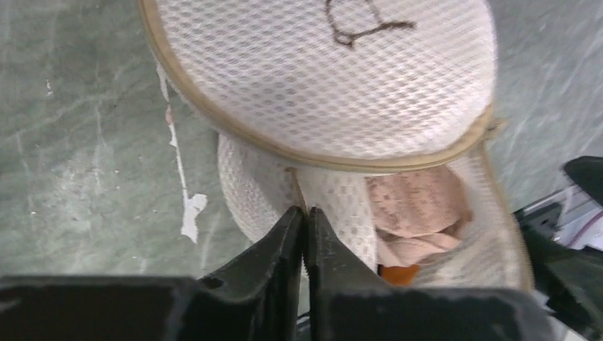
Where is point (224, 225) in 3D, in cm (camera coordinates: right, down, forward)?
(-4.9, 3.6, 24.3)

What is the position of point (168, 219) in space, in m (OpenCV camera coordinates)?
(-0.078, 0.029, 0.223)

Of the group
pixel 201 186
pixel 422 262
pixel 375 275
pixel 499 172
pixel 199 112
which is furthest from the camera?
pixel 499 172

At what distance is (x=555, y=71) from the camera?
371 mm

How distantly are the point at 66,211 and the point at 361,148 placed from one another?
0.508 ft

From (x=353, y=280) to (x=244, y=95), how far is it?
83 mm

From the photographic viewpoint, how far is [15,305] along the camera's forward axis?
34 millimetres

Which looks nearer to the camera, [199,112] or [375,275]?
[375,275]

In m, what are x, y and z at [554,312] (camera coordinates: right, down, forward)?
(0.272, 0.153, 0.383)

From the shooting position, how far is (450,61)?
0.517 ft

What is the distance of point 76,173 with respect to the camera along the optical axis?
0.19 metres

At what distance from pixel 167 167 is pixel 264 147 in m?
0.10

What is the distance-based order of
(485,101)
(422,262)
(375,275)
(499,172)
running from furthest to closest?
1. (499,172)
2. (422,262)
3. (485,101)
4. (375,275)

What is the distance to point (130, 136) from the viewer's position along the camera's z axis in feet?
0.64

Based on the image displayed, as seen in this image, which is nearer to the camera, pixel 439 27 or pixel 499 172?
pixel 439 27

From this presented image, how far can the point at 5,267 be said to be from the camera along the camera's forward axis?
0.19 metres

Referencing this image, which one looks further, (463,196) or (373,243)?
(463,196)

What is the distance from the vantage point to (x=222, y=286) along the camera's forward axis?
72mm

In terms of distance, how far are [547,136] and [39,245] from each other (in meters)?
0.47

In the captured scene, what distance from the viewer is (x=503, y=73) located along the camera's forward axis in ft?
1.08

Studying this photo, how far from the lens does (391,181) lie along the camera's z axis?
17.7 cm

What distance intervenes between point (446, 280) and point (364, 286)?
127 mm

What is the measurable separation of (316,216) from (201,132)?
0.368 ft
